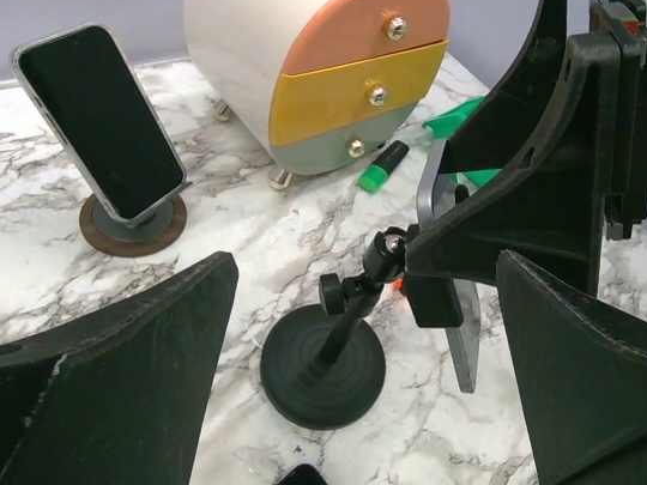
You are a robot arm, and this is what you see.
Relative to my fingertips, how far to the side is the dark phone located at (78, 74)? Reply in plain English.
222 millimeters left.
Give the straight-line distance between the black phone stand located at (108, 236) and the tool tip. Reply in plain English.
That's about 379 millimeters.
how much further does the gripper need to advance to be level with the green marker located at (376, 174)
Reply in plain English.
319 millimeters or so.
Tell me whether the jaws would still fall short of the dark phone located at (78, 74) once pushed 85 millimeters along their axis. Yes or no?
yes
